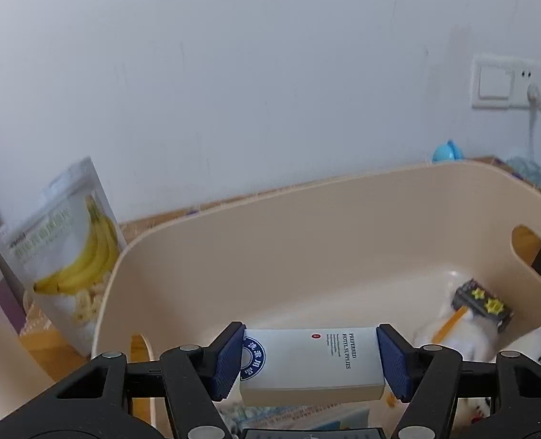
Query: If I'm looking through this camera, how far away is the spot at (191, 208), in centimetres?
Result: 51.2
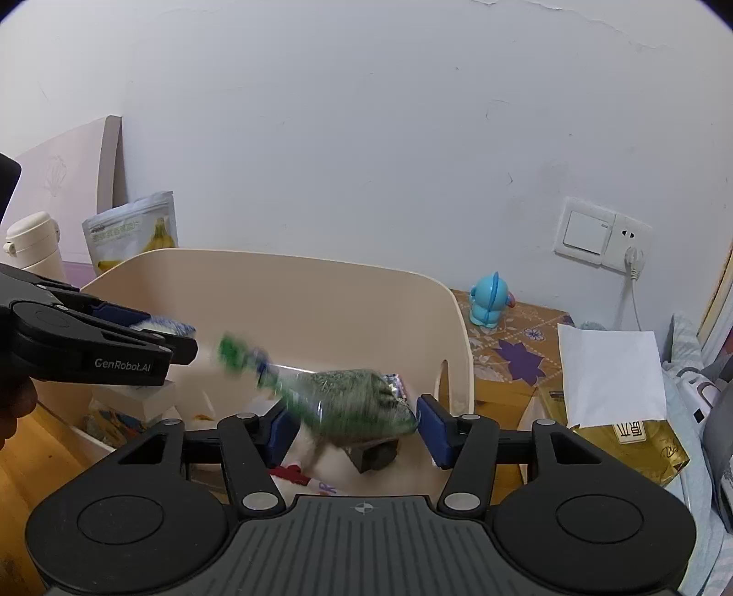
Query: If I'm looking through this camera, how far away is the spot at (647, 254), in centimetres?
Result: 40.2
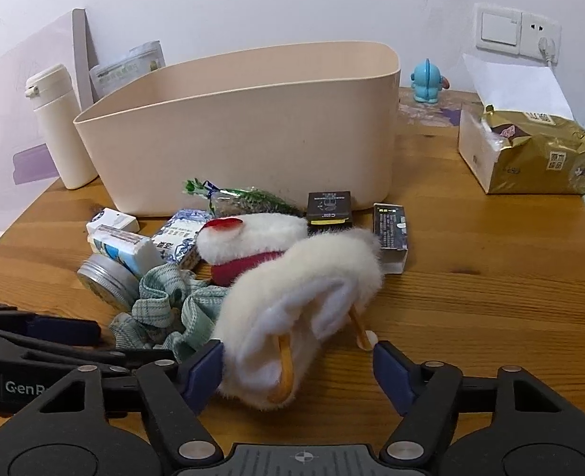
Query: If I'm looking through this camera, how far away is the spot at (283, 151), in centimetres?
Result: 25.4
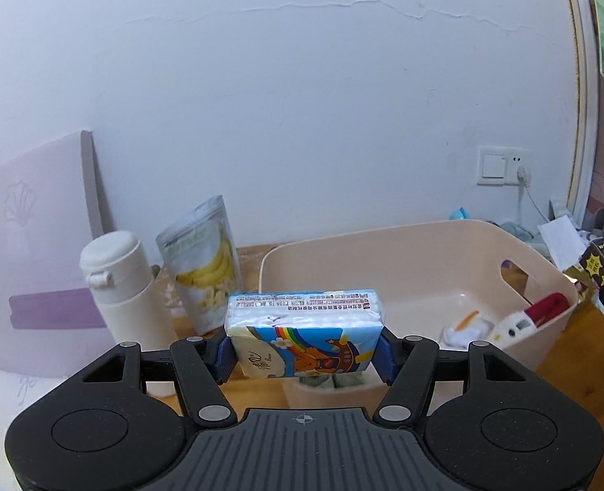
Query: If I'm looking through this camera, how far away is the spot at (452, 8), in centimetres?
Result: 41.9
